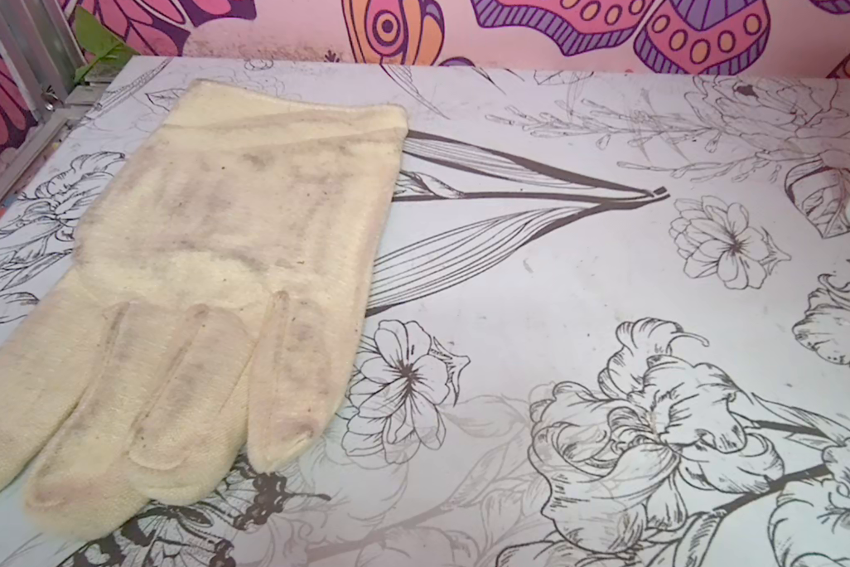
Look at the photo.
**Okay, and how long is the cream glove @ (192,336)?**
around 24.5 centimetres

